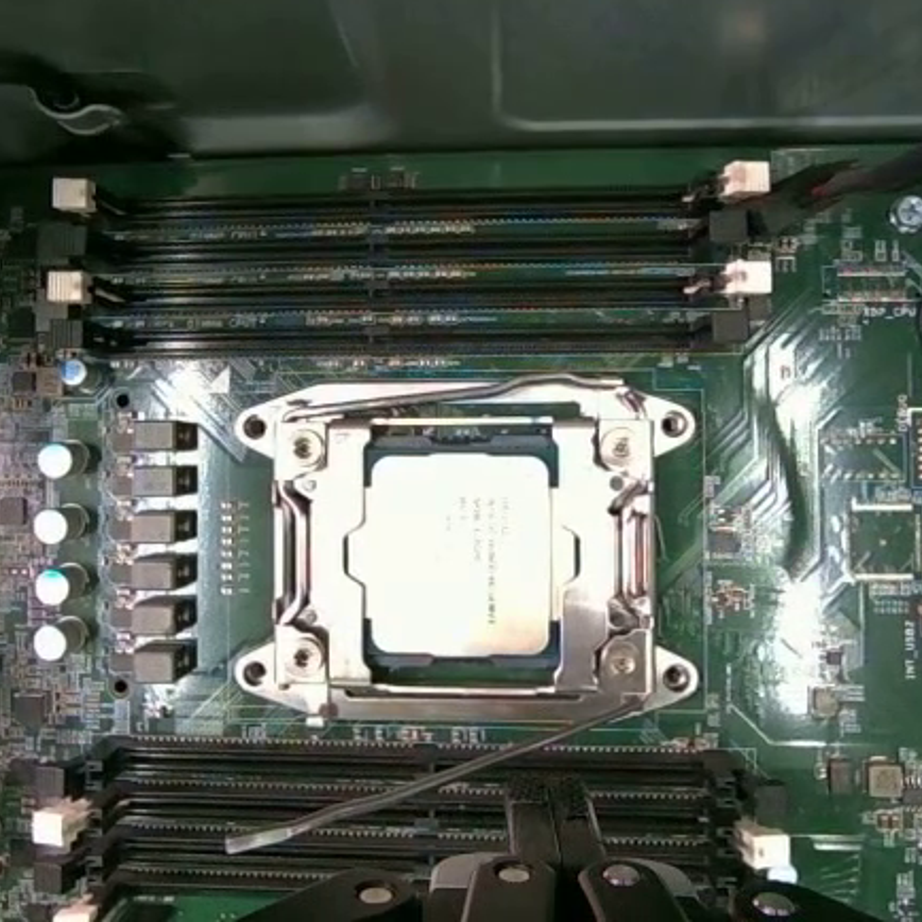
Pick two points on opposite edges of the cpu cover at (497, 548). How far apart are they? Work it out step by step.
Real span ≈ 8.1 cm
Endpoints: (275, 548), (655, 548)
Span in the image = 655 − 275 = 380 px
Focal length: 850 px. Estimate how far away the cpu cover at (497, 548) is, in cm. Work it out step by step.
Distance = focal length × real span / span in the image = 850 × 8.1 / 380 = 18.1 cm
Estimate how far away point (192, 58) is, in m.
0.15
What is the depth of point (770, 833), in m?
0.17
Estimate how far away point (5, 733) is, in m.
0.19
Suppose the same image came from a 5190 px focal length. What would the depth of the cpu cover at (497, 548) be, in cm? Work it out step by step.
Distance = focal length × real span / span in the image = 5190 × 8.1 / 380 = 110.6 cm
